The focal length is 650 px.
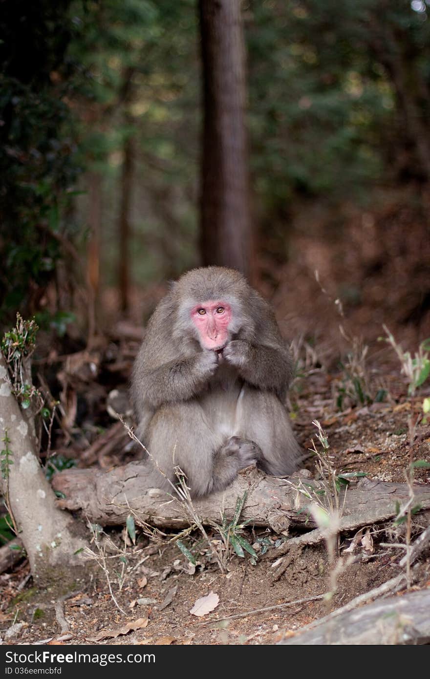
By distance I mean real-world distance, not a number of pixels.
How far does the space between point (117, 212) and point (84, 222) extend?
11.1 ft

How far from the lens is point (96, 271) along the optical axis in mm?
12234

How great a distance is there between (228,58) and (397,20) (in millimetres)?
4683

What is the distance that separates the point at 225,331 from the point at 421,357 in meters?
1.17

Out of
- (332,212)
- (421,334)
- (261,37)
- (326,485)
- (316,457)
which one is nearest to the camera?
(326,485)

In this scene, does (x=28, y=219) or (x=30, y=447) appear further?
(x=28, y=219)

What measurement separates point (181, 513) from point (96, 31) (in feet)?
22.7

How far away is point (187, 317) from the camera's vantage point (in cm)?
408

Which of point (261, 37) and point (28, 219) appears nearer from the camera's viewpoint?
point (28, 219)

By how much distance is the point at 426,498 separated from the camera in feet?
11.0

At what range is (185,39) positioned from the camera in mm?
11727

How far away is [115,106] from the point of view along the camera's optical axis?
11391 mm

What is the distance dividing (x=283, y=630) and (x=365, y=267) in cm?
854

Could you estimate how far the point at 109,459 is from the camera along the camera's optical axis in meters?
5.43

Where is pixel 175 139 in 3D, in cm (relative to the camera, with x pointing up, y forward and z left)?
(385, 1258, 76)

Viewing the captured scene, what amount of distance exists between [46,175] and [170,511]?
131 inches

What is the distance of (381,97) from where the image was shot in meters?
11.2

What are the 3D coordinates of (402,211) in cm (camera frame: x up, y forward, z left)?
(207, 1055, -303)

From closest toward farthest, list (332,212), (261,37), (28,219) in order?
(28,219), (261,37), (332,212)

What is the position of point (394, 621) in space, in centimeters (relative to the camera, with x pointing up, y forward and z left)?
(-109, 254, -70)

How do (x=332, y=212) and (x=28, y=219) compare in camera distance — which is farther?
(x=332, y=212)

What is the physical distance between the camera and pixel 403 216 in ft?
34.5

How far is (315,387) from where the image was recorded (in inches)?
245
